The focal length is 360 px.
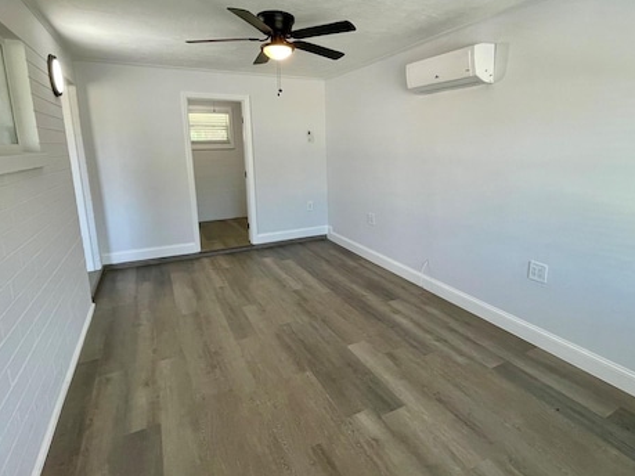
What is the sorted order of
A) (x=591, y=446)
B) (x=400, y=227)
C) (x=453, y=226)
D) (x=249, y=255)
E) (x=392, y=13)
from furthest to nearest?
1. (x=249, y=255)
2. (x=400, y=227)
3. (x=453, y=226)
4. (x=392, y=13)
5. (x=591, y=446)

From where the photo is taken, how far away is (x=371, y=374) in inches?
87.7

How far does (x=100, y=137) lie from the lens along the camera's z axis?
4.01 m

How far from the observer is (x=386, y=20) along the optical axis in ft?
7.85

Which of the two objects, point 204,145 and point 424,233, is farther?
point 204,145

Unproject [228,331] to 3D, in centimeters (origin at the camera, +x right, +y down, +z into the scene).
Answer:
(-64, 68, 281)

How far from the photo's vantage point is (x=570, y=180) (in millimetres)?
1999

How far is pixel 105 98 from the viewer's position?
394 cm

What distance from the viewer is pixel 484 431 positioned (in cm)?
176

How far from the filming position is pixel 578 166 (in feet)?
6.36

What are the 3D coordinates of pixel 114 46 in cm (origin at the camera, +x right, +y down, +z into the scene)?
(-175, -168, 318)

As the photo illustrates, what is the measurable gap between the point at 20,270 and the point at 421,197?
279 cm

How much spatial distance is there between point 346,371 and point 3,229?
1.83m

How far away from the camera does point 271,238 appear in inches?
199

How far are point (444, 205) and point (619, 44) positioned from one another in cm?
158

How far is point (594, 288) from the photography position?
78.3 inches

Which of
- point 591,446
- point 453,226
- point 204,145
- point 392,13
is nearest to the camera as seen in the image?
point 591,446

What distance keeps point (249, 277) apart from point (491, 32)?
3064mm

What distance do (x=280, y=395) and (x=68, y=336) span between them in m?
1.40

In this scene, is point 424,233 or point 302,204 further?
point 302,204

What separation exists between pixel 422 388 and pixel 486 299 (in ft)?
3.40

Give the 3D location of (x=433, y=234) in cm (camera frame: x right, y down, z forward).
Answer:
(107, -4, 317)

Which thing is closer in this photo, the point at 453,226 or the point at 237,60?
the point at 453,226
